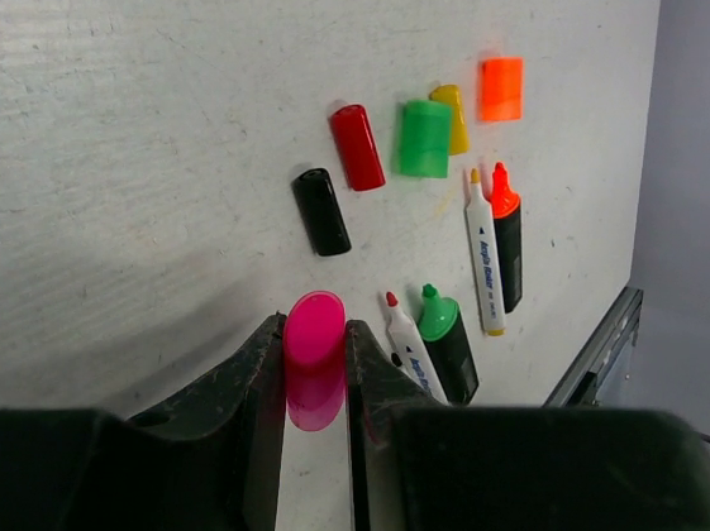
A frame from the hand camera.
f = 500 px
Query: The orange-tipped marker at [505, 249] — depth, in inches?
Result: 11.2 inches
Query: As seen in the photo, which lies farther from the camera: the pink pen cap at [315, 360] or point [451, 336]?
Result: Point [451, 336]
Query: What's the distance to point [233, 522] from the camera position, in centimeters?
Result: 6.6 centimeters
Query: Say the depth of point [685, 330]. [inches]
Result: 26.4 inches
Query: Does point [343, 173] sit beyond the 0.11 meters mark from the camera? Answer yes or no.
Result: Yes
